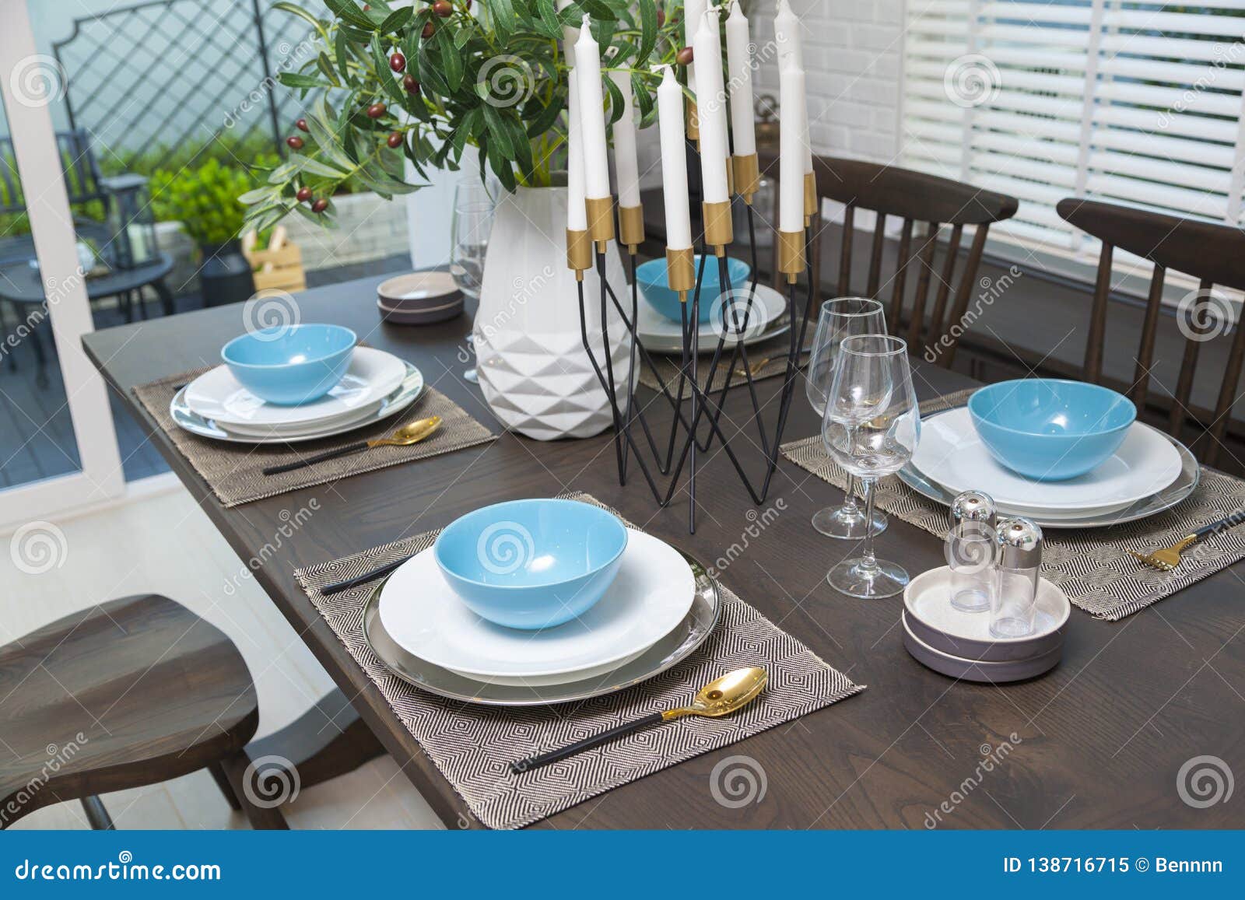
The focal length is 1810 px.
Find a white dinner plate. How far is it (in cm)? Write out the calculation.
Position in the image: (543, 650)
Edges: (389, 632), (690, 605)
Size in pixels = sqrt((690 - 389)^2 + (632 - 605)^2) = 302 px
Physical size: about 25.5 cm
Depth = focal length * physical size / size in pixels = 1810 * 25.5 / 302 = 152.8 cm
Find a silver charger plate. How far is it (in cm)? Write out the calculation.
Position in the image: (551, 692)
Edges: (394, 672), (713, 630)
Size in pixels = sqrt((713 - 394)^2 + (672 - 630)^2) = 322 px
Physical size: about 26.3 cm
Depth = focal length * physical size / size in pixels = 1810 * 26.3 / 322 = 147.8 cm
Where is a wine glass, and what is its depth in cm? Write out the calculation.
Position in the image: (871, 442)
Edges: (867, 597), (875, 335)
Size in pixels = sqrt((875 - 867)^2 + (597 - 335)^2) = 262 px
Physical size: about 22.9 cm
Depth = focal length * physical size / size in pixels = 1810 * 22.9 / 262 = 158.2 cm
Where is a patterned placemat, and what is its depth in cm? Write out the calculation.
Position in the image: (554, 727)
Edges: (385, 697), (863, 688)
Size in pixels = sqrt((863 - 385)^2 + (697 - 688)^2) = 478 px
Physical size: about 38.0 cm
Depth = focal length * physical size / size in pixels = 1810 * 38.0 / 478 = 143.9 cm
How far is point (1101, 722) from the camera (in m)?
1.41
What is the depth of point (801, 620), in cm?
156.8
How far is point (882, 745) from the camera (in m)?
1.40
